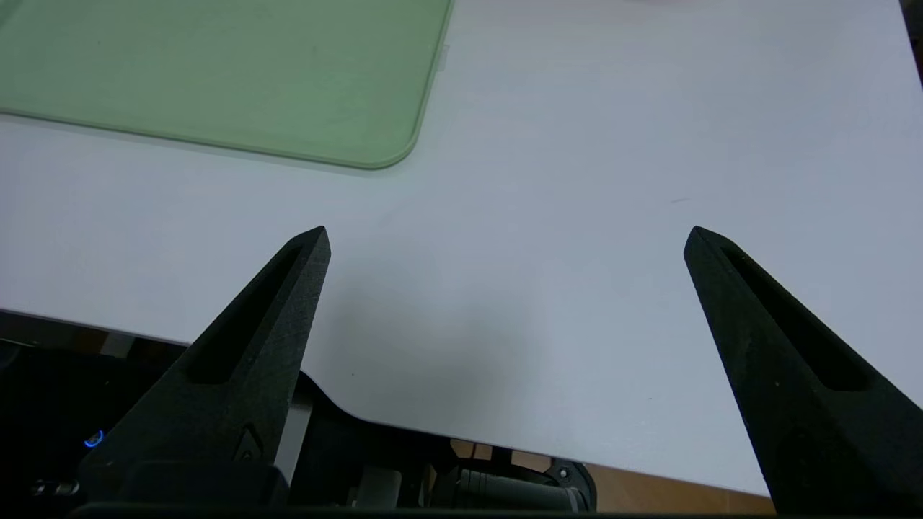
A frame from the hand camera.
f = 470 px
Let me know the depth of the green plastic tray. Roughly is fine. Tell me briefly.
I'd estimate 38cm.
